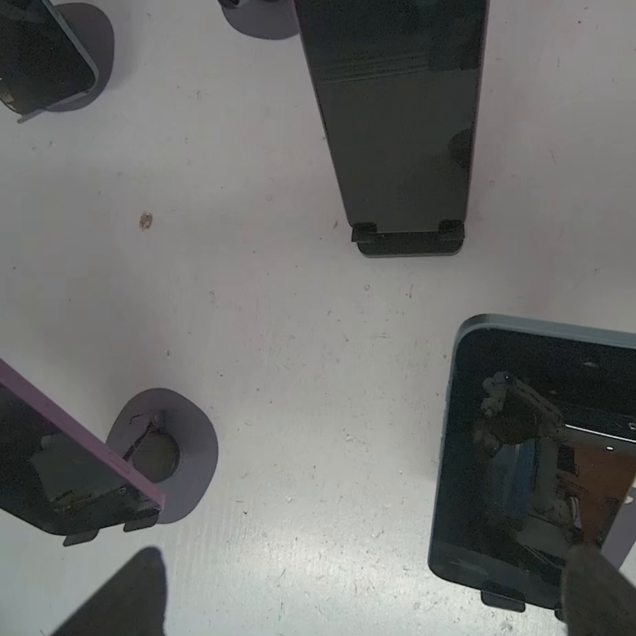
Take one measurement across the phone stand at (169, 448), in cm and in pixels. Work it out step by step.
True size ≈ 8.2 cm
Endpoints: (135, 397), (201, 497)
Size in pixels = √((201 - 135)² + (497 - 397)²) = 120 px
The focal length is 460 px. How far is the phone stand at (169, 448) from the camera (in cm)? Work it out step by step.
Depth = focal length × true size / size in pixels = 460 × 8.2 / 120 = 31.4 cm
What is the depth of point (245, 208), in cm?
33.0
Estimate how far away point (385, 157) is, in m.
0.23
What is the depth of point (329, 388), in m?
0.31
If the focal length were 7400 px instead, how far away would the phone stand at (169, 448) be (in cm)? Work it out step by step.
Depth = focal length × true size / size in pixels = 7400 × 8.2 / 120 = 505.7 cm
